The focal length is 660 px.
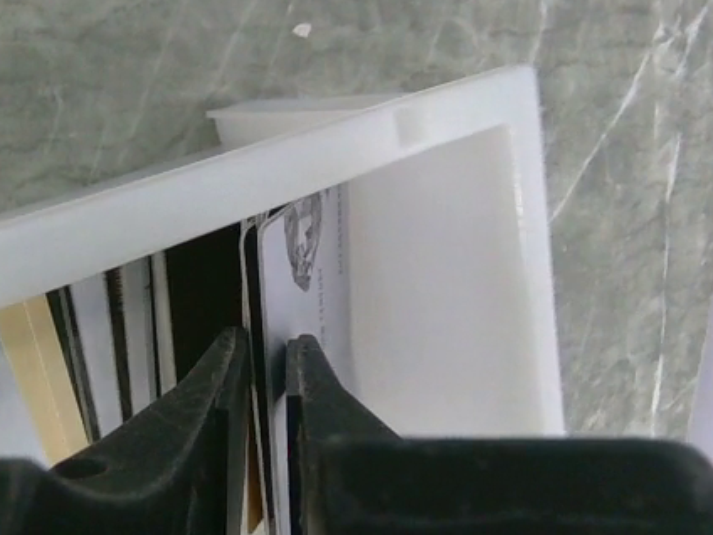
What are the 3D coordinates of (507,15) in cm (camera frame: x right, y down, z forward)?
(5.3, -8.9, 24.0)

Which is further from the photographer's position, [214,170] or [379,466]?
[214,170]

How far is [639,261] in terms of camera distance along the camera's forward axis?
0.320 metres

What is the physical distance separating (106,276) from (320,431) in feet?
0.314

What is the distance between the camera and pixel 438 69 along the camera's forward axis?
0.739 ft

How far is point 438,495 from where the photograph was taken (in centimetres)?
3.2

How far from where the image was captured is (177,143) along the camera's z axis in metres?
0.176

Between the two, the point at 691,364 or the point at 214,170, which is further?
the point at 691,364

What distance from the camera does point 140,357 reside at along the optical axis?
0.559 ft

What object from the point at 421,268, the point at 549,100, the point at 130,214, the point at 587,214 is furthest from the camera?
the point at 587,214

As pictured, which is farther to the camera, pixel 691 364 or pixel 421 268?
pixel 691 364

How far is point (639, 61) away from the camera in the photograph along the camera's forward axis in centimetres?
29.0

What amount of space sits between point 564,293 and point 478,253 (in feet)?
0.474

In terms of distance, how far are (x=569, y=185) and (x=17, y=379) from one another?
218mm

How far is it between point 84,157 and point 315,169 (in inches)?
3.18

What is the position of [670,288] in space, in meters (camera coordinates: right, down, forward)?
(0.154, 0.010, 0.341)

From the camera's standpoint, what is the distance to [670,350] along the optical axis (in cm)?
35.2

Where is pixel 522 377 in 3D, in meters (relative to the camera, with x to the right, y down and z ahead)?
(0.039, 0.026, 0.163)

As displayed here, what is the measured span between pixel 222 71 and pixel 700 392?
328 millimetres

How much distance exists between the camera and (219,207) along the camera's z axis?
0.103 metres

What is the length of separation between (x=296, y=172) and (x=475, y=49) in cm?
14.7

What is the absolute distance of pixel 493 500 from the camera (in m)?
0.032

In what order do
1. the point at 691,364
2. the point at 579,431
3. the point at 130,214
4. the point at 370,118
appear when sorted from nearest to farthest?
the point at 130,214 → the point at 370,118 → the point at 579,431 → the point at 691,364
